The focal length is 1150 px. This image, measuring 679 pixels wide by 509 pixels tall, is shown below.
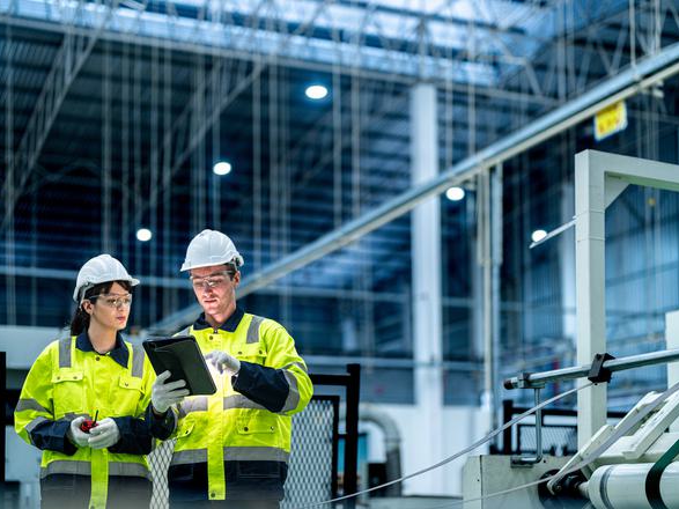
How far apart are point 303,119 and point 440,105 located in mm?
3355

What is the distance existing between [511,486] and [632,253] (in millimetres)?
24315

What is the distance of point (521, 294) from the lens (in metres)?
33.0

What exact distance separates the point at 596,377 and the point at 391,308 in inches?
1265

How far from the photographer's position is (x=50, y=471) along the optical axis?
5.26 meters

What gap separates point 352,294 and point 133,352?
1166 inches

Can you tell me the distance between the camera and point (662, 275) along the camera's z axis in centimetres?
2804

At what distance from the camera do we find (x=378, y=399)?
29.3 m

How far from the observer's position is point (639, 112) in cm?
2580

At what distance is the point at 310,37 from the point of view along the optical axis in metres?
23.8

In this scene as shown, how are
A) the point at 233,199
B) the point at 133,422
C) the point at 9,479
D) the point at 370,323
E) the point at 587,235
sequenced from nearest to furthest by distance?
the point at 133,422, the point at 587,235, the point at 9,479, the point at 233,199, the point at 370,323

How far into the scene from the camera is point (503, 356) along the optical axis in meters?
30.0

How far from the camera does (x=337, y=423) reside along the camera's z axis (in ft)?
20.5

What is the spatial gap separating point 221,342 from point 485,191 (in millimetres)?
11573

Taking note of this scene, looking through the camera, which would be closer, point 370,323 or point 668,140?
point 668,140

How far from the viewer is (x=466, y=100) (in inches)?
1066

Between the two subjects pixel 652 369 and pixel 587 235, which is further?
pixel 652 369

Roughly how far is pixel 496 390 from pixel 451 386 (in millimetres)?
13886

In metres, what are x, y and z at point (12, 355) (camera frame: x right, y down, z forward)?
(-2.97, 0.92, 10.45)

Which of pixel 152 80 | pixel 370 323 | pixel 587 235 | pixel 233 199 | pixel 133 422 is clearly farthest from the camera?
pixel 370 323

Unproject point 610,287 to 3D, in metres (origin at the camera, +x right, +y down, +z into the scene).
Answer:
(6.91, 0.84, 29.47)

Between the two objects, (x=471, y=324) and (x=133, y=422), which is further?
(x=471, y=324)

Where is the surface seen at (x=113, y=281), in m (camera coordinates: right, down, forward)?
(-1.08, 0.13, 5.53)
